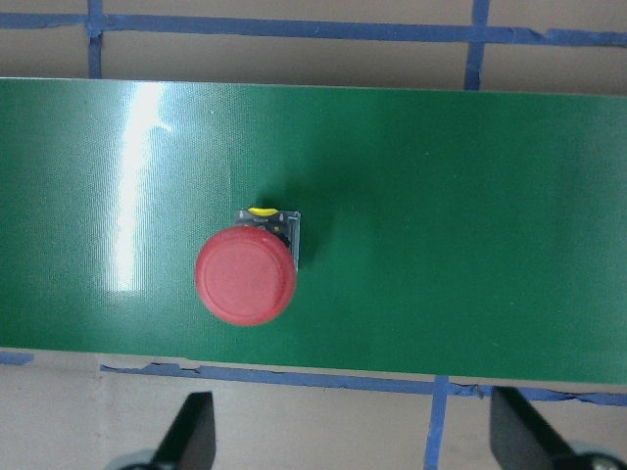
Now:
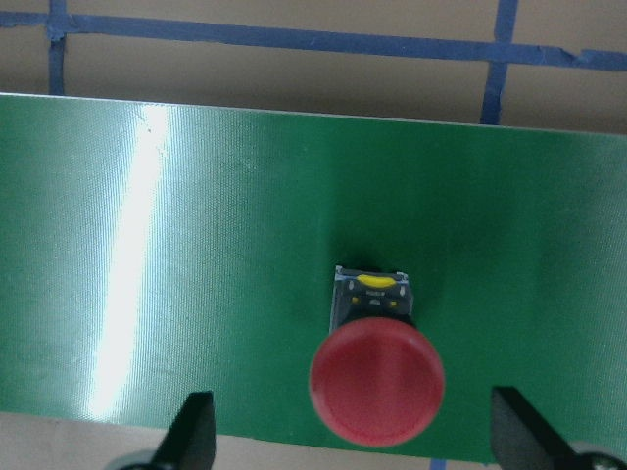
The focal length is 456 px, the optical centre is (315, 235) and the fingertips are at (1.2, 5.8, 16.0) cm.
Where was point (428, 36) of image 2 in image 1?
[415, 23]
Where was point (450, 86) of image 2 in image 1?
[436, 64]
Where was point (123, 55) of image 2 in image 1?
[153, 47]
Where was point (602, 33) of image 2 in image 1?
[567, 14]
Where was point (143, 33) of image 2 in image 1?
[169, 28]
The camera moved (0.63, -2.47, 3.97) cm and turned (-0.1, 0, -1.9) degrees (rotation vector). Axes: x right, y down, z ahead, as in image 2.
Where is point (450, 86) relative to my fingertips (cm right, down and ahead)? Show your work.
In image 1: (436, 64)
Lens distortion: small
With the camera's turn undone = (436, 64) rotated by (0.1, 0, 1.9) degrees = (442, 67)
Shift in y = 67 − 86 = -19 px
Pixels from centre = 67 − 235 = -168 px
Depth = (focal length × move down − pixels from centre × move ahead) ÷ shift = (456 × (-2.47) − (-168) × 3.97) ÷ (-19) = (-1126.32 − (-666.96)) ÷ (-19) = -459.36 ÷ (-19) = 24.2 cm
Right of the camera = (x − centre x) × depth ÷ focal length = (450 − 315) × 24.2 ÷ 456 = 7.2 cm
Down from the camera = (y − centre y) × depth ÷ focal length = (86 − 235) × 24.2 ÷ 456 = -7.9 cm
From the fingertips = (right, down, depth) − fingertips = (7.2, -7.9, 24.2) − (1.2, 5.8, 16.0) = (6.0, -13.7, 8.2) cm
Would the fingertips close on that exact spot? no
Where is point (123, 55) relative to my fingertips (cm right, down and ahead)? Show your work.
In image 1: (153, 47)
Lens distortion: small
With the camera's turn undone = (153, 47) rotated by (0.1, 0, 1.9) degrees = (159, 41)
Shift in x = 159 − 123 = 36 px
Pixels from centre = 159 − 315 = -156 px
Depth = (focal length × move right − pixels from centre × move ahead) ÷ shift = (456 × 0.63 − (-156) × 3.97) ÷ 36 = (287.28 − (-619.32)) ÷ 36 = 906.6 ÷ 36 = 25.2 cm
Right of the camera = (x − centre x) × depth ÷ focal length = (123 − 315) × 25.2 ÷ 456 = -10.6 cm
Down from the camera = (y − centre y) × depth ÷ focal length = (55 − 235) × 25.2 ÷ 456 = -9.9 cm
From the fingertips = (right, down, depth) − fingertips = (-10.6, -9.9, 25.2) − (1.2, 5.8, 16.0) = (-11.8, -15.7, 9.2) cm
Would the fingertips close on that exact spot? no
